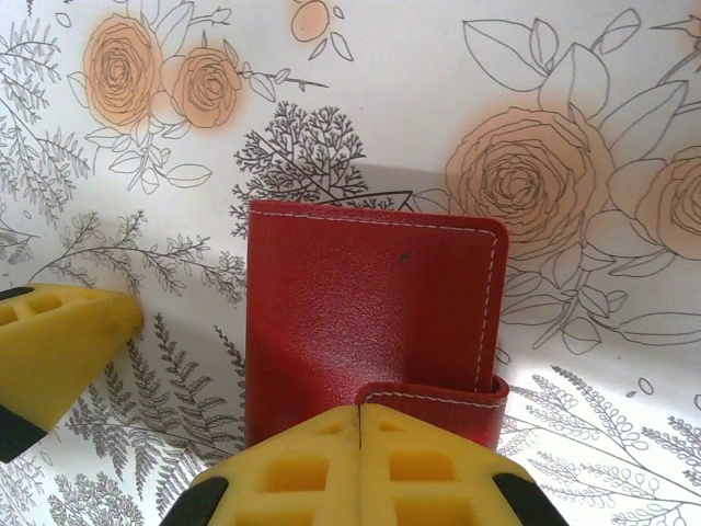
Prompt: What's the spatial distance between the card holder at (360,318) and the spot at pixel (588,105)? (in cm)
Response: Measured point to point, the card holder at (360,318) and the spot at pixel (588,105) are 7.7 centimetres apart.

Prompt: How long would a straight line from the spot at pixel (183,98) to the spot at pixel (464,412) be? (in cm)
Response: The Euclidean distance from the spot at pixel (183,98) to the spot at pixel (464,412) measures 13.5 centimetres.

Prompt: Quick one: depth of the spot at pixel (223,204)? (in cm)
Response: The distance between the lens and the spot at pixel (223,204) is 14.8 centimetres.

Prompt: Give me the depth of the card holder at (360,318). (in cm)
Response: From the look of it, the card holder at (360,318) is 11.4 centimetres from the camera.

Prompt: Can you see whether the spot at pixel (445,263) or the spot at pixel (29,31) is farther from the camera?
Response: Given the spot at pixel (445,263) and the spot at pixel (29,31), the farther one from the lens is the spot at pixel (29,31).

